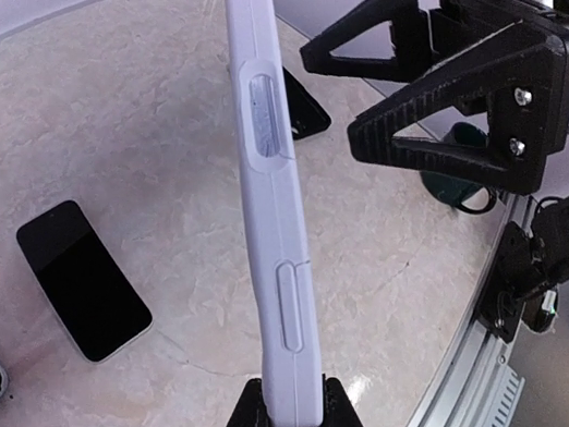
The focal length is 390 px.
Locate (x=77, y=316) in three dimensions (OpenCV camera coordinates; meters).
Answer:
(-0.173, 0.087, 0.284)

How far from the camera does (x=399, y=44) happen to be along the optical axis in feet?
0.575

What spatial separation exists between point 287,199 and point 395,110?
0.235ft

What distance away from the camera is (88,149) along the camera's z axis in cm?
37.4

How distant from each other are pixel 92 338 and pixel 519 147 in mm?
318

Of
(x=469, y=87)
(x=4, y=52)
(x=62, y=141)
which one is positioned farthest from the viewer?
(x=4, y=52)

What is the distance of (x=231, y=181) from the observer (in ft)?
1.352

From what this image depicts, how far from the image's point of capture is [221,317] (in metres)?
0.333

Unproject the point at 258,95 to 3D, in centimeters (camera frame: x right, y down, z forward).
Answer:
(-0.6, -2.5, 8.0)

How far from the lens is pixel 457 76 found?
117 millimetres

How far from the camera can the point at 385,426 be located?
32.1 cm

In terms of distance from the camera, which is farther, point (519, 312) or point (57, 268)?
point (519, 312)

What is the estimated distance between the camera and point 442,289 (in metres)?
0.426

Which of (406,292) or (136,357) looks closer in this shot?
(136,357)

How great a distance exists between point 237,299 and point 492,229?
391 millimetres

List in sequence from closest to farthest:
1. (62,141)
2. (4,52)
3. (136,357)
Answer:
1. (136,357)
2. (62,141)
3. (4,52)

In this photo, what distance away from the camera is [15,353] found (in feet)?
0.831

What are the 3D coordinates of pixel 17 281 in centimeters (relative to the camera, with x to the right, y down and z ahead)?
(-23.7, 6.2, 28.3)

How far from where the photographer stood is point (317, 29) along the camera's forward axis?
0.675m

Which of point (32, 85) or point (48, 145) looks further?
point (32, 85)

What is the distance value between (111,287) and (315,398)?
0.283 meters

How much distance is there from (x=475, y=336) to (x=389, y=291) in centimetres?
12.8

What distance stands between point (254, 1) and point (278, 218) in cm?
5.3
